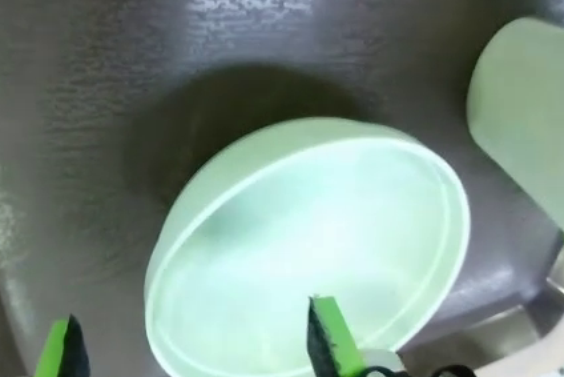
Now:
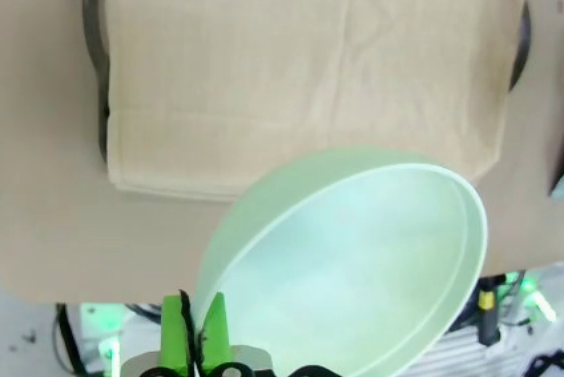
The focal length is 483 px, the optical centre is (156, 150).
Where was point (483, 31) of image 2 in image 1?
out of view
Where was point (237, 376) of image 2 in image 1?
on the gripper
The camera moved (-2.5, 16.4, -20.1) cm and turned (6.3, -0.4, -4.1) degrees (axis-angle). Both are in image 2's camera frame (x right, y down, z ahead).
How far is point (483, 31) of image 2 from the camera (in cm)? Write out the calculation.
Same point in image 1: out of view, so can't triangulate
Depth by eye ≈ 44.5 cm
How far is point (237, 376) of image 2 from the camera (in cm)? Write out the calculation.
Same point in image 1: it moves with the camera, so can't triangulate
Depth by eye ≈ 10.0 cm
